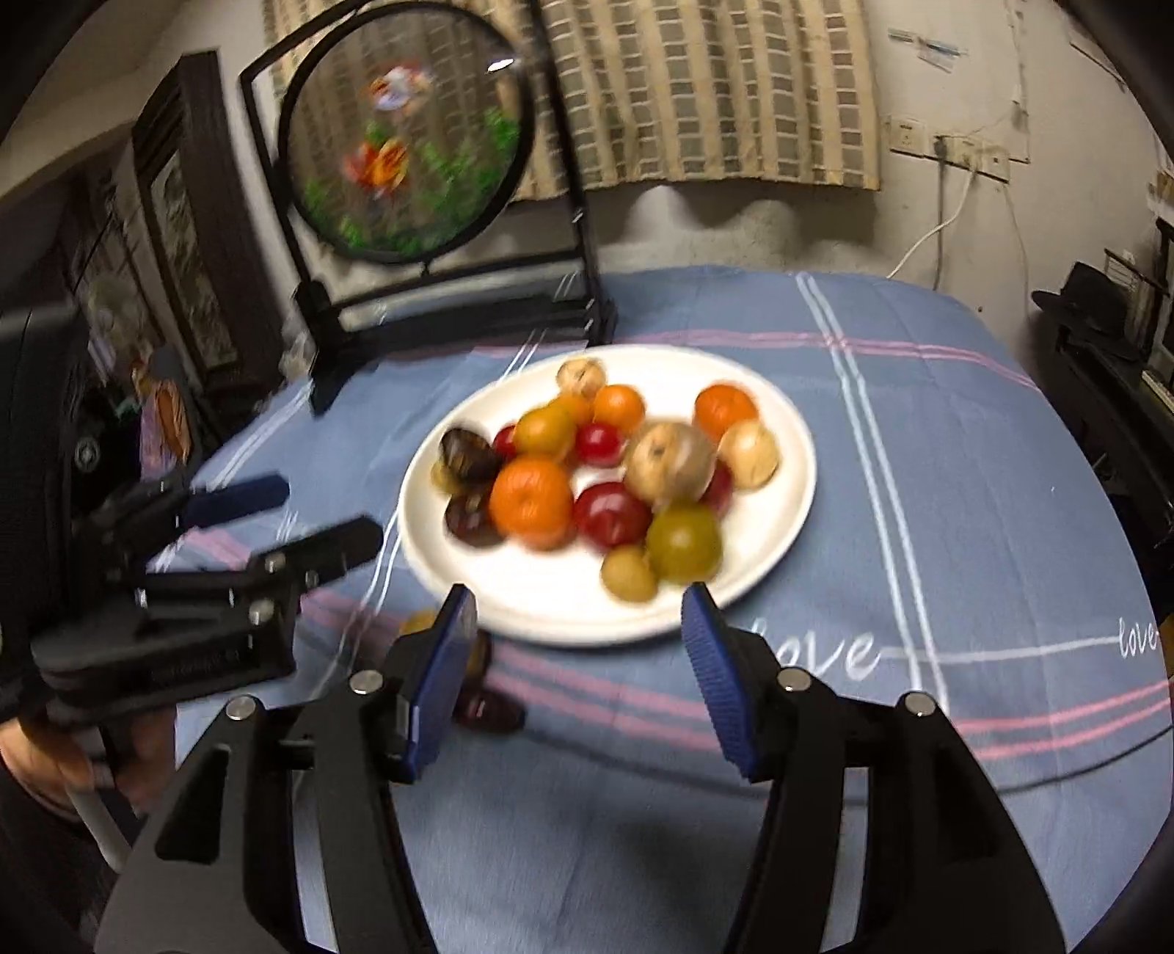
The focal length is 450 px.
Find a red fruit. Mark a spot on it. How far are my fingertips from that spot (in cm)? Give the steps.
Where the fingertips would meet: at (584, 603), depth ≈ 12.9 cm
Red fruit: at (609, 514), depth ≈ 22.2 cm
Ahead = object depth - fingertip depth = 22.2 - 12.9 = 9.3 cm
Right of the fingertips ≈ 1.3 cm
Down from the fingertips ≈ -1.9 cm
Distance = √(ahead² + right² + down²) = √(9.3² + 1.3² + (-1.9)²) = 9.6 cm
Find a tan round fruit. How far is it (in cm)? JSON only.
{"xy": [748, 448], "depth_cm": 24.2}
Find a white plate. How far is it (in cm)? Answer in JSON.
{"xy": [540, 597], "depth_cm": 23.2}
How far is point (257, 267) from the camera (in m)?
1.126
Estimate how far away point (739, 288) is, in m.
0.458
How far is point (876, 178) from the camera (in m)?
0.564
